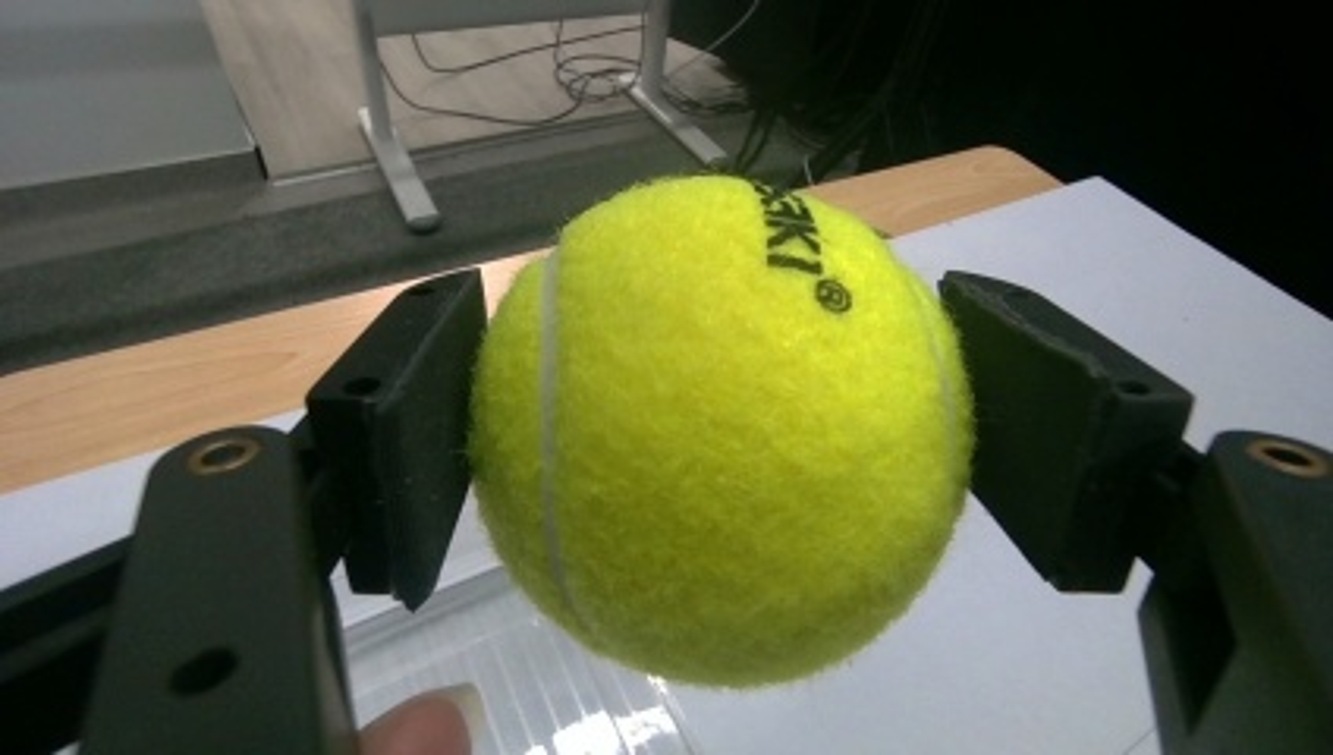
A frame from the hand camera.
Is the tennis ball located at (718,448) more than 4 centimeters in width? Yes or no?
Yes.
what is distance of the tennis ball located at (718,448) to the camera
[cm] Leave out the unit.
7.5
